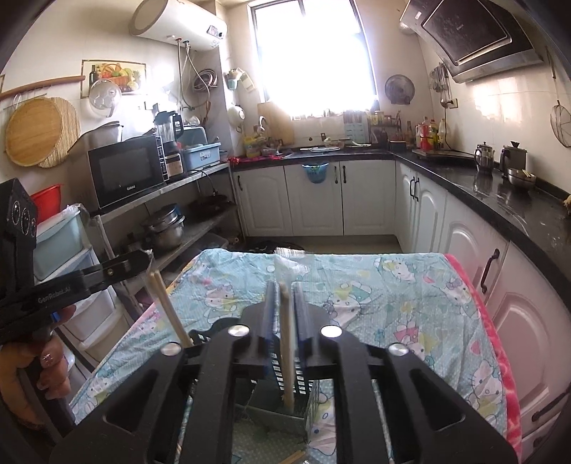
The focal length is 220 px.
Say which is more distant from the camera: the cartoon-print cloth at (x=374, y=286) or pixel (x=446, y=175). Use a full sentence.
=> Between the cartoon-print cloth at (x=374, y=286) and pixel (x=446, y=175), the greater distance from the camera belongs to pixel (x=446, y=175).
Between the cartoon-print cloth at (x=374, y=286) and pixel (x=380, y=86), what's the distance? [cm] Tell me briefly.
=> The cartoon-print cloth at (x=374, y=286) and pixel (x=380, y=86) are 194.3cm apart.
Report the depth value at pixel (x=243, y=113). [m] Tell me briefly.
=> The camera sees pixel (x=243, y=113) at a depth of 1.914m.
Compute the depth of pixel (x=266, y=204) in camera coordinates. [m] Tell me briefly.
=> Measured from the camera, pixel (x=266, y=204) is 1.736m away.
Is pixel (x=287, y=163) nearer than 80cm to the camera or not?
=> No.
